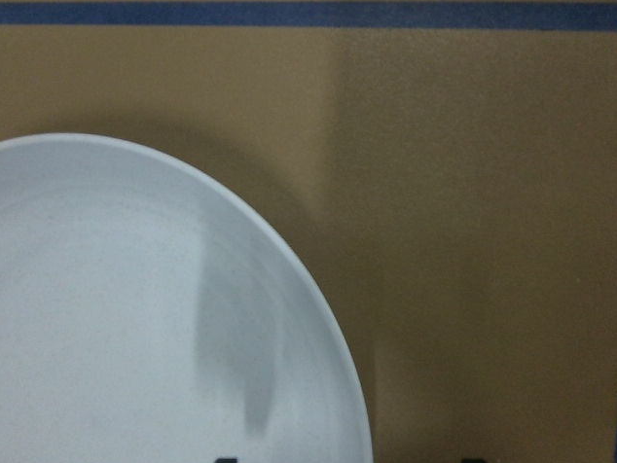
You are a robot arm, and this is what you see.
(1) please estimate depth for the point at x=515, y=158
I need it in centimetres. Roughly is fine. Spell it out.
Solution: sixteen centimetres
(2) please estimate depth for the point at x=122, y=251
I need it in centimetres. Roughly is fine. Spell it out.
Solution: eighteen centimetres
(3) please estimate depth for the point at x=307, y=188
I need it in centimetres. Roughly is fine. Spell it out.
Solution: eighteen centimetres
